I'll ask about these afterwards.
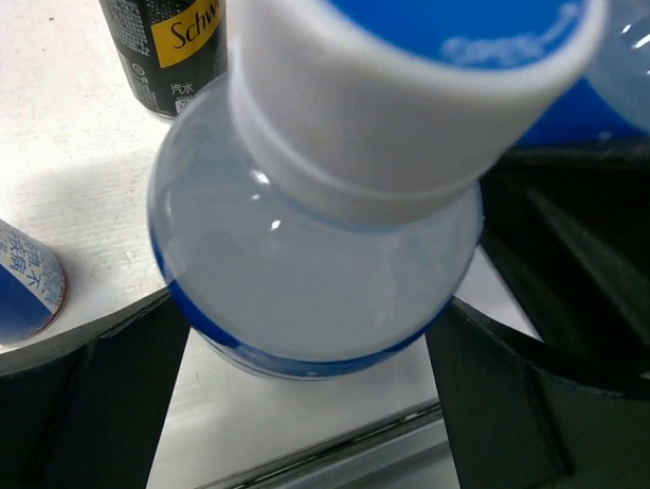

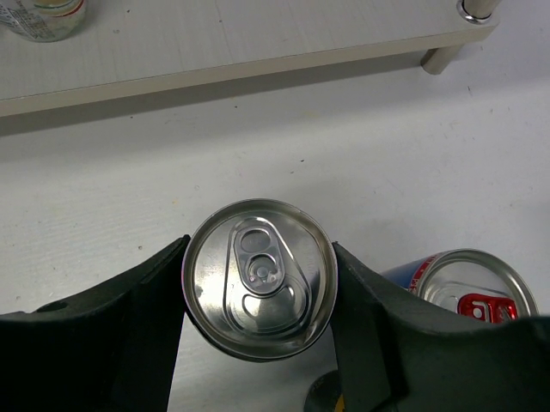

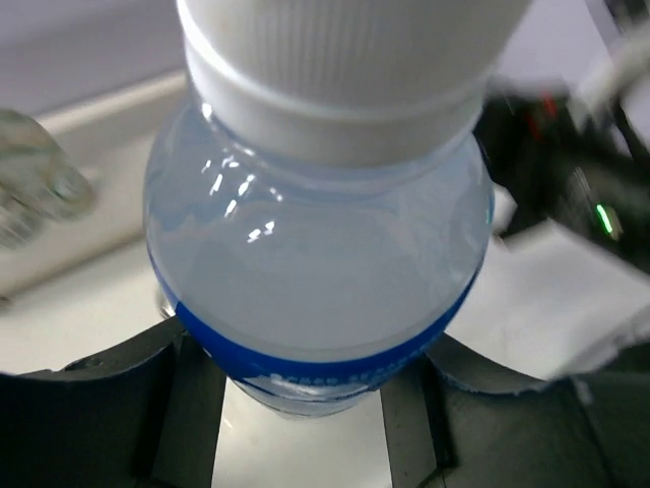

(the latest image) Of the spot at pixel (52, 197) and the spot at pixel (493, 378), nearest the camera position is the spot at pixel (493, 378).
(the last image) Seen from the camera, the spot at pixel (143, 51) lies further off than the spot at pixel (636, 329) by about 14.4 cm.
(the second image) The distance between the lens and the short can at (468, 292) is 13.3 cm.
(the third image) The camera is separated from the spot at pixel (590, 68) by 57.1 cm.
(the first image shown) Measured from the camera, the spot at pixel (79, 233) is 21.7 cm away.
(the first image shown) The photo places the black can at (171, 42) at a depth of 18.6 cm.
